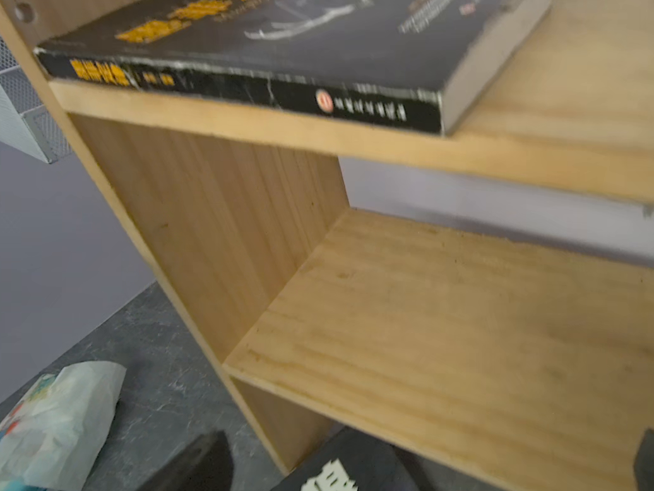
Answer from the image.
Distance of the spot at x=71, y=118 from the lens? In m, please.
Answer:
0.251 m
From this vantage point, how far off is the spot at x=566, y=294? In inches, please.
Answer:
12.5 in
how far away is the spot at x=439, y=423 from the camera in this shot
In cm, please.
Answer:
28.3 cm
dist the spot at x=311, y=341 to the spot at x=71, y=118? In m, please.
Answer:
0.211 m
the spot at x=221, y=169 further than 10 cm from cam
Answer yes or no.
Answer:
Yes
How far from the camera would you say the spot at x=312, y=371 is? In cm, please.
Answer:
34.2 cm
